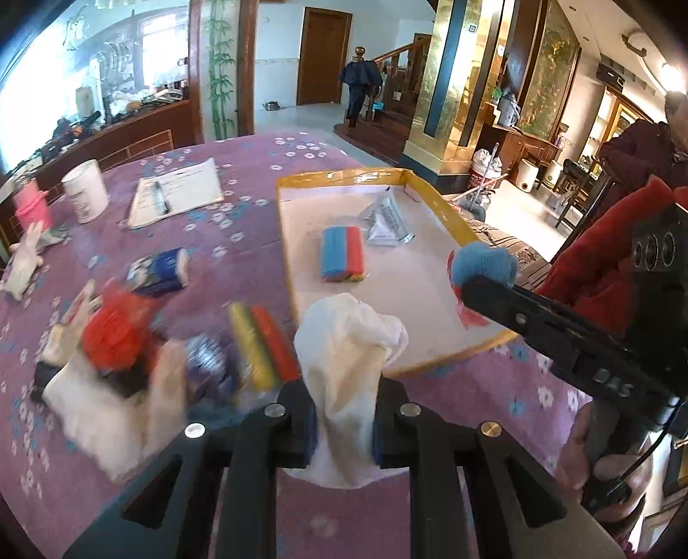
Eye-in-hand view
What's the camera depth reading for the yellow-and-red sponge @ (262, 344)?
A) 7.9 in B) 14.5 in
A
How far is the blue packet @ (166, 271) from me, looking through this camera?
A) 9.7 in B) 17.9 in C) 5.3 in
A
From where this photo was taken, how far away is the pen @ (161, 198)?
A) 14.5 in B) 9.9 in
A
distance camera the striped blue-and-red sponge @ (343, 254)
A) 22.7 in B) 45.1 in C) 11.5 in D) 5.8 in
C
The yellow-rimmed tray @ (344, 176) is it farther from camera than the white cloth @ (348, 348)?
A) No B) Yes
B
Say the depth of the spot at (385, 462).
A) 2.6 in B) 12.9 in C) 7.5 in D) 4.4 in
A
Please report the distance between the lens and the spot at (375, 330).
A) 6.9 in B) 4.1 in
B
